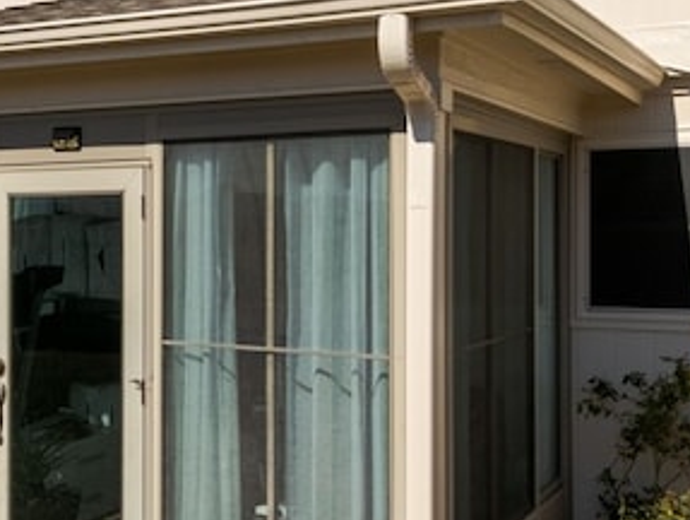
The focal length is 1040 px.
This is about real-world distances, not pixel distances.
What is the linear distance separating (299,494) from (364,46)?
1721 mm

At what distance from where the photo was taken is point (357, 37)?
363cm

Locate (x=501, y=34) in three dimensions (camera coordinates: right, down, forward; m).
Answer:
(0.56, -0.82, 3.90)

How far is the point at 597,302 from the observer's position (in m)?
5.82

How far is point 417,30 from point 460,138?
715mm

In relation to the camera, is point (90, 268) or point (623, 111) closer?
point (90, 268)

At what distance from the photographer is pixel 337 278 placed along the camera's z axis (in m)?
4.03

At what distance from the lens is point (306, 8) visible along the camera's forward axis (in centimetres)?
360

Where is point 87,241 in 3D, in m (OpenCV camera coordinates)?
(-1.11, -0.08, 4.39)

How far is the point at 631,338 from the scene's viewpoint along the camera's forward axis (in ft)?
18.9

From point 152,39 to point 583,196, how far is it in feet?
9.21

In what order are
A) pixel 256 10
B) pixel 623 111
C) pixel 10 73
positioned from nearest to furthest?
pixel 256 10 → pixel 10 73 → pixel 623 111

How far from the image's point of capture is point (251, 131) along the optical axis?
4098mm

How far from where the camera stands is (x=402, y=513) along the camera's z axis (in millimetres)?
3845

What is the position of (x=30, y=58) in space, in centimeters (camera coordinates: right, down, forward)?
(-130, -83, 417)

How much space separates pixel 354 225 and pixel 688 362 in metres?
2.49

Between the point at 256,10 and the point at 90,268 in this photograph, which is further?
the point at 90,268

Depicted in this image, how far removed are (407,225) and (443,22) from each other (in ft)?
2.40

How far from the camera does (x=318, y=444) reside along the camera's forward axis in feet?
13.3

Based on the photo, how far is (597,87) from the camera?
5.27m

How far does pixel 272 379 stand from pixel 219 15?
55.7 inches

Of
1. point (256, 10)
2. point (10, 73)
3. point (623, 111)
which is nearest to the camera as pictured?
point (256, 10)

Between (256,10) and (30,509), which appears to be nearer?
(256,10)
